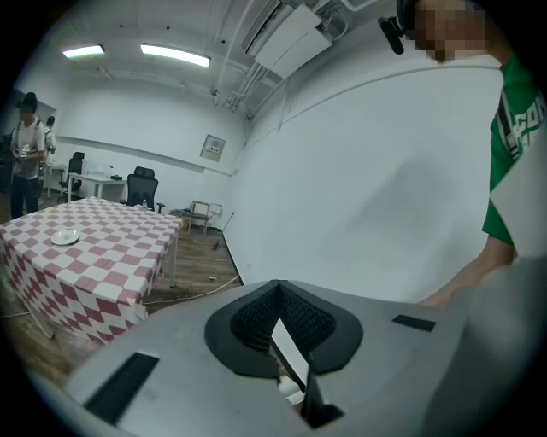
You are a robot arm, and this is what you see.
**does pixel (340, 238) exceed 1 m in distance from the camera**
no

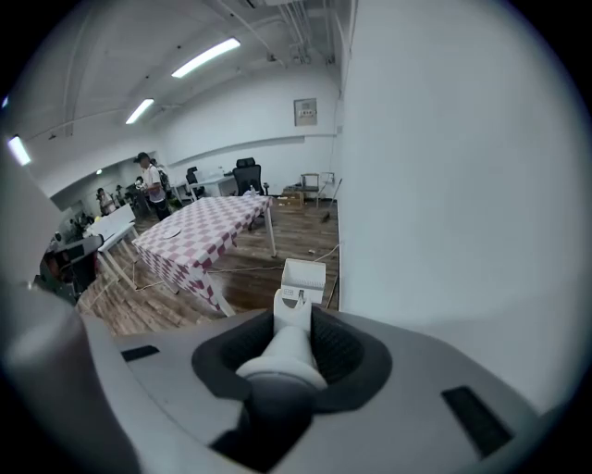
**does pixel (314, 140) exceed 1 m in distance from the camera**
yes

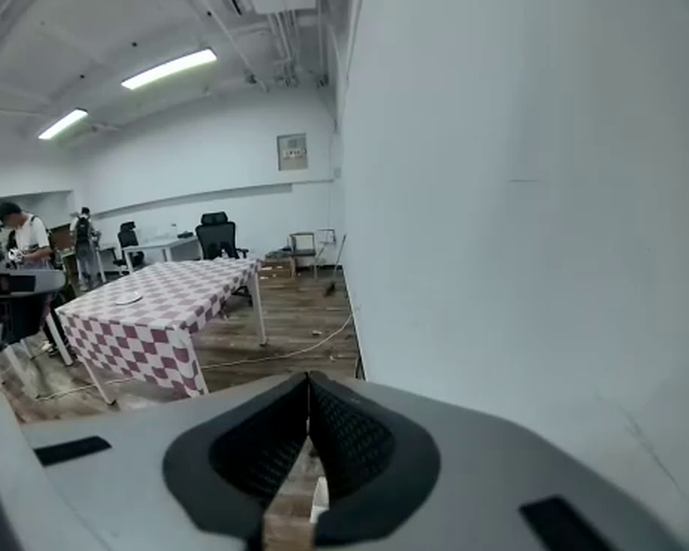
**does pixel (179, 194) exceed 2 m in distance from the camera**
yes

